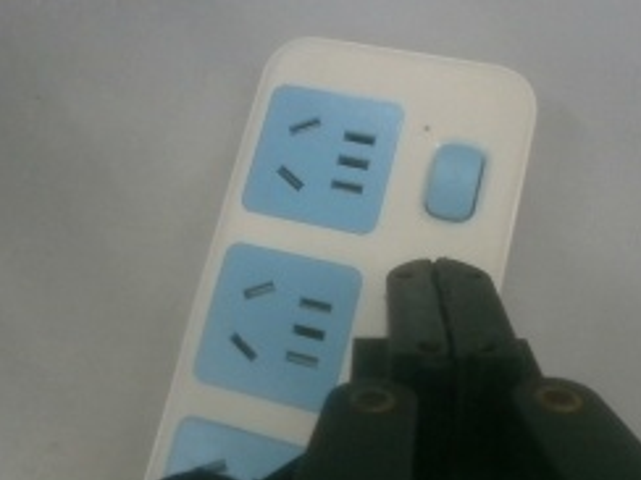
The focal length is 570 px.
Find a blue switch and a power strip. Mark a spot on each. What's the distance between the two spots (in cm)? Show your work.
Blue switch: pixel (458, 158), depth: about 13.1 cm
Power strip: pixel (382, 169), depth: about 13.5 cm
Offset in the image plane: about 1.7 cm
Depth offset = 13.5 - 13.1 = 0.4 cm
Straight-line distance = sqrt(offset in the image plane^2 + depth offset^2) = sqrt(1.7^2 + 0.4^2) = 1.7 cm
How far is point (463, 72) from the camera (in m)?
0.136
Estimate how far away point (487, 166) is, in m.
0.130
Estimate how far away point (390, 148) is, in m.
0.135
